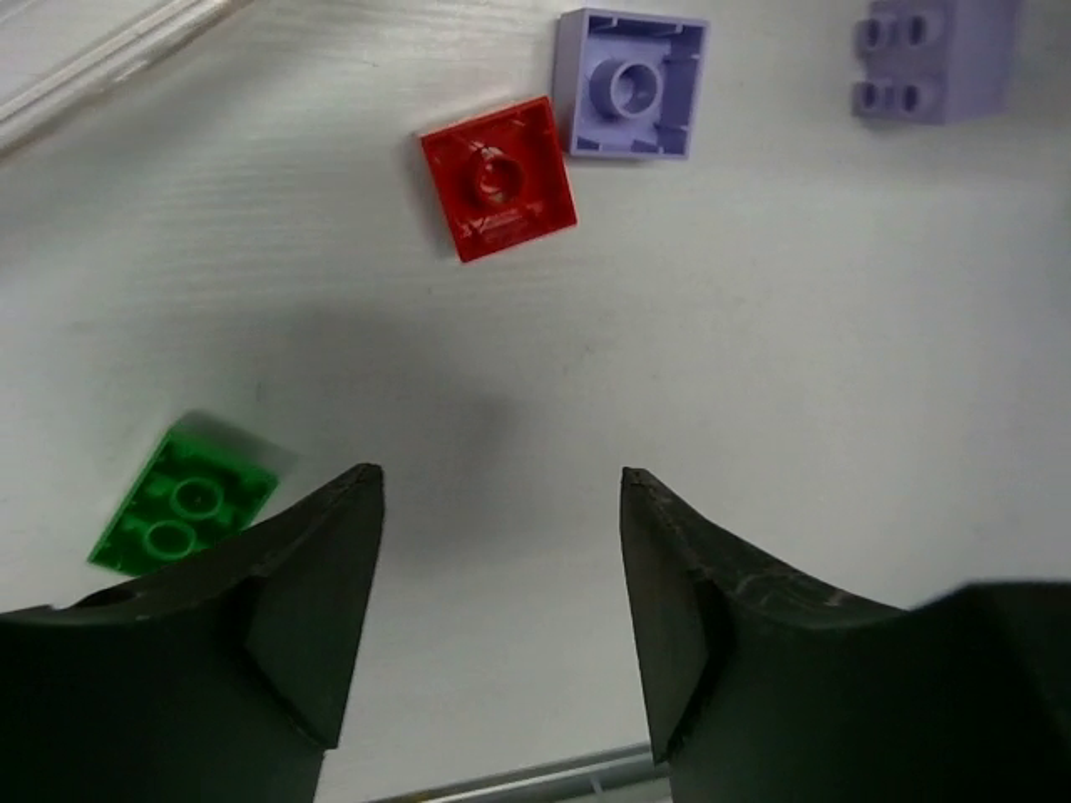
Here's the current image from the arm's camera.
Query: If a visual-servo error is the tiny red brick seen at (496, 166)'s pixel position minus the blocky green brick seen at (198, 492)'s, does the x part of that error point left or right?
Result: right
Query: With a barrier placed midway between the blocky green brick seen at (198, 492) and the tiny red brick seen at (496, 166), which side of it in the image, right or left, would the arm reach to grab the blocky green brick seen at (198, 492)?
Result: left
